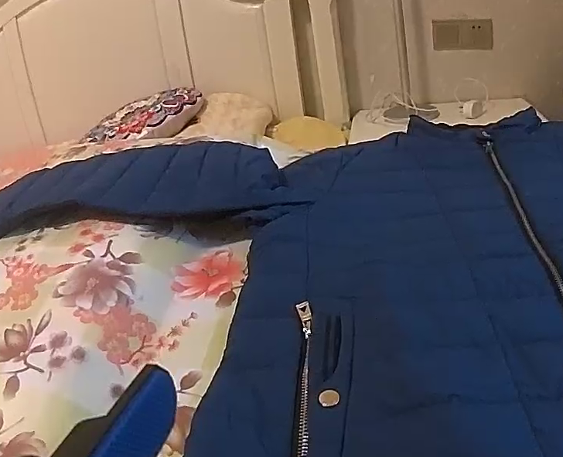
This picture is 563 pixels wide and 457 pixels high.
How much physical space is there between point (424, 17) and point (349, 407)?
4.022 ft

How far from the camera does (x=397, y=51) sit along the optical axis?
1.27 m

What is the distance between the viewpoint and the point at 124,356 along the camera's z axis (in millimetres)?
373

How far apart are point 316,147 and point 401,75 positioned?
14.71 inches

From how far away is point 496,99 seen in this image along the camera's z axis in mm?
1266

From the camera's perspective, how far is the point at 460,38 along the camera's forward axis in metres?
1.22

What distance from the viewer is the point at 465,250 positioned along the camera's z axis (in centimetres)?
38.1

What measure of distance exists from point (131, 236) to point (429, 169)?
13.61 inches

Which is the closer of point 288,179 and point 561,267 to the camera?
point 561,267

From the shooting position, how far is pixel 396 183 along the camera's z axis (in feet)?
1.73

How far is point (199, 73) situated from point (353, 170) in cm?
95.4

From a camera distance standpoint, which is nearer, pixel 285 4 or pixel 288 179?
pixel 288 179

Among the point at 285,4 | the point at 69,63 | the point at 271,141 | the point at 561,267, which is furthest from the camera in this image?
the point at 69,63

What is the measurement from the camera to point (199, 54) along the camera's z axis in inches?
52.85

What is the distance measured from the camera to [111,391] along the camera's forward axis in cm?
34.4

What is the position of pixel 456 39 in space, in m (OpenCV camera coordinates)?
(0.481, -0.548, 1.221)

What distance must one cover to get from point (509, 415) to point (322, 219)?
29.0cm

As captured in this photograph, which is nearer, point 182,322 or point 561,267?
point 561,267

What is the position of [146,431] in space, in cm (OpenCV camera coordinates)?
(-3.2, 4.5, 9.8)

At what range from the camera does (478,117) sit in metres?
1.15

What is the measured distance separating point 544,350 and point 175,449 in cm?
25.1

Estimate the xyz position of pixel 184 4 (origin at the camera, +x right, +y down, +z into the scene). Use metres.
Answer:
(-0.306, -0.646, 1.271)

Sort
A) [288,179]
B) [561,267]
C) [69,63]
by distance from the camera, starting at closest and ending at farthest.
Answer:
[561,267] < [288,179] < [69,63]
